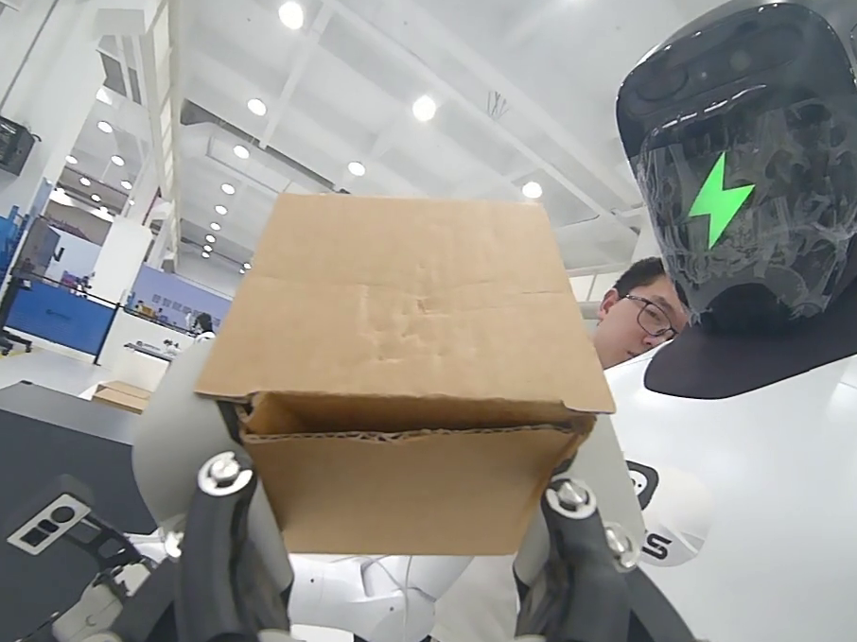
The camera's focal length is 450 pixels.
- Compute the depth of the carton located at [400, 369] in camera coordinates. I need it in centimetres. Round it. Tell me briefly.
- Looks like 10 cm.
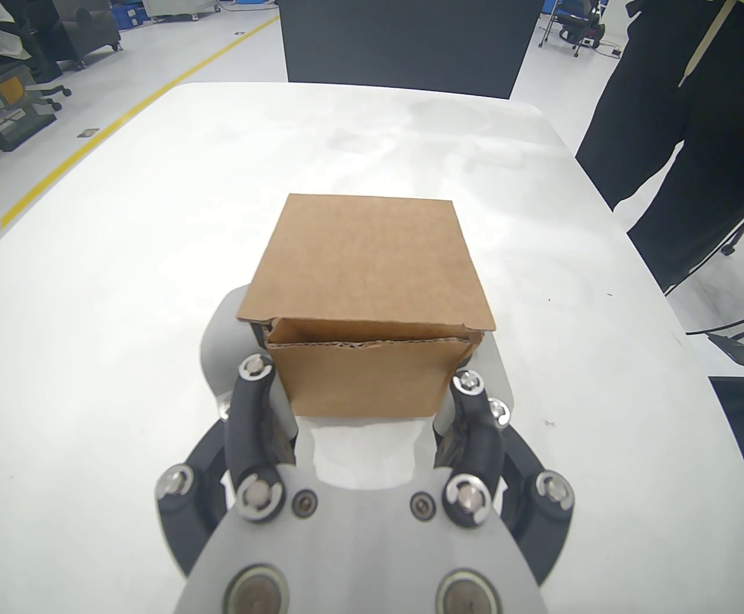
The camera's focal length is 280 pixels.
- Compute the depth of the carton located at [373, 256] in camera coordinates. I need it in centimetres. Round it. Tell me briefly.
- Looks like 11 cm.
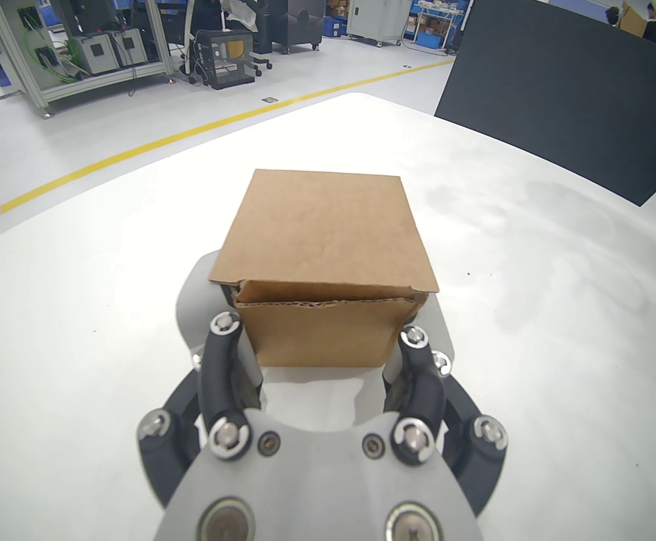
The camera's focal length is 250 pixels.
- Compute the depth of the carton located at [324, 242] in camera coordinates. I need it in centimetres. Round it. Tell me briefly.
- Looks like 10 cm.
